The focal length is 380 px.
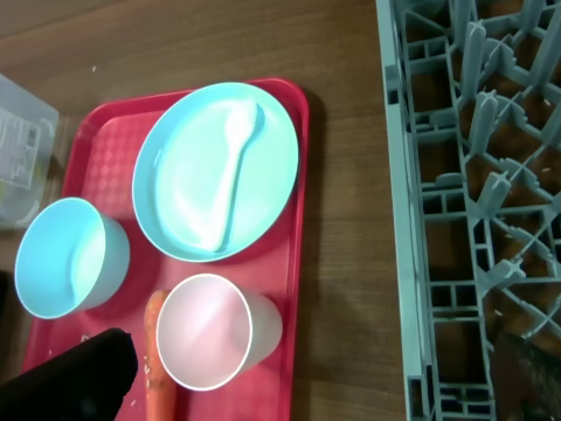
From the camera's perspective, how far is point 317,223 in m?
0.34

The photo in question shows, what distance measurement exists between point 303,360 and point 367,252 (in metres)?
0.10

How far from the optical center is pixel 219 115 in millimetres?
406

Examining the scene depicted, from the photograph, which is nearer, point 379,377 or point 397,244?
point 397,244

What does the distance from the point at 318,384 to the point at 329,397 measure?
13mm

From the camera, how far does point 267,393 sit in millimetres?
317

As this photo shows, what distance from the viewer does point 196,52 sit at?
456 mm

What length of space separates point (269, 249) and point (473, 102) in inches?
8.58

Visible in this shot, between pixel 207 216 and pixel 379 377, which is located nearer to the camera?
pixel 379 377

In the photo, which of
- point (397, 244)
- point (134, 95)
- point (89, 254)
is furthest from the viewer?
point (134, 95)

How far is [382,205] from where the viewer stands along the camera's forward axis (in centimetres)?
32.2

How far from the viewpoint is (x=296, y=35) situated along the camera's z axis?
1.330 feet

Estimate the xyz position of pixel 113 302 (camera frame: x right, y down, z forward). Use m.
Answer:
(-0.171, 0.095, 0.404)

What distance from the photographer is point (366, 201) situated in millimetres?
328

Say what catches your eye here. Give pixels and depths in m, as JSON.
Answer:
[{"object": "pink cup", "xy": [208, 331], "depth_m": 0.318}, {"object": "plate", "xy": [192, 200], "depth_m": 0.394}, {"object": "spoon", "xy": [231, 139], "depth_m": 0.390}]

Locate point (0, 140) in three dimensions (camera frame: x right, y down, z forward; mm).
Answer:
(-306, -77, 437)

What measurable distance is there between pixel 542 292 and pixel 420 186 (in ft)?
0.37

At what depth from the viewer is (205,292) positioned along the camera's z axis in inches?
11.61
